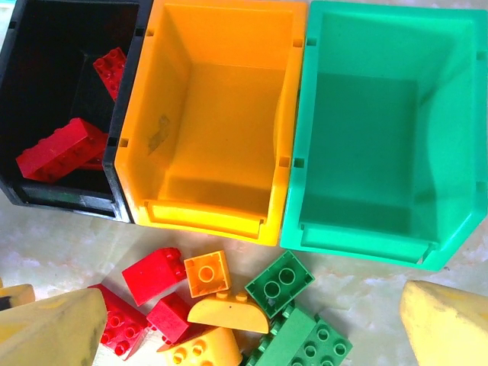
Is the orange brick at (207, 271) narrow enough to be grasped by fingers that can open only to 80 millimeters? Yes
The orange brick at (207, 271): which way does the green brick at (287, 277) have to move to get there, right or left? Left
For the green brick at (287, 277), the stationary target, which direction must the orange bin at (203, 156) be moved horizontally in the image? Right
